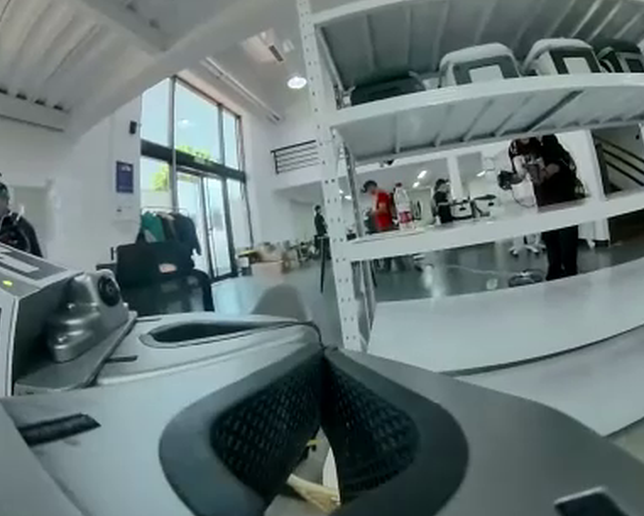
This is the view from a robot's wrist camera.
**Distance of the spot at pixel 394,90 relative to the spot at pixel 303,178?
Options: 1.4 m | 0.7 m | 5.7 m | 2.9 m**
5.7 m

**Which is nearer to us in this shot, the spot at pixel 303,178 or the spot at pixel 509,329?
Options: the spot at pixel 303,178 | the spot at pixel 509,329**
the spot at pixel 509,329

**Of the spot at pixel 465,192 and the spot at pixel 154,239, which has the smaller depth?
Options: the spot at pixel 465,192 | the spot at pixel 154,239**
the spot at pixel 154,239

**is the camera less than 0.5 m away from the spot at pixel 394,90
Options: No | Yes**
No

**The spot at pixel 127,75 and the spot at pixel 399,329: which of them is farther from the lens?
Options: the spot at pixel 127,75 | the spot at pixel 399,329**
the spot at pixel 127,75

